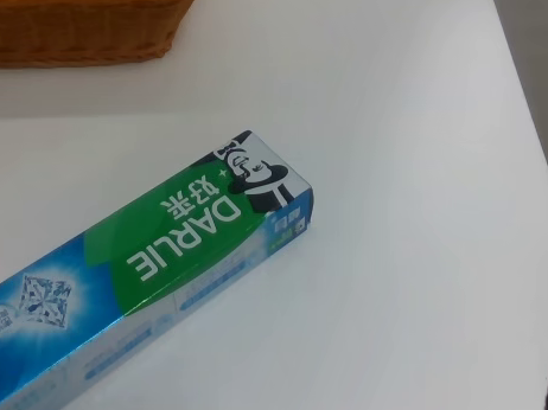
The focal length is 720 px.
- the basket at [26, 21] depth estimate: 47 centimeters
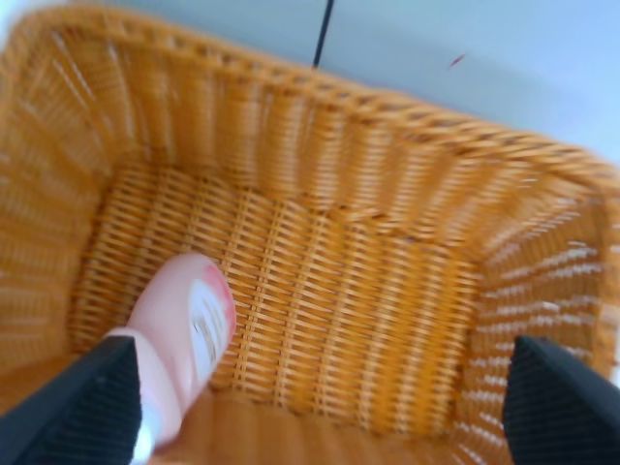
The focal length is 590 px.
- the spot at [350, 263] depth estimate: 36 centimeters
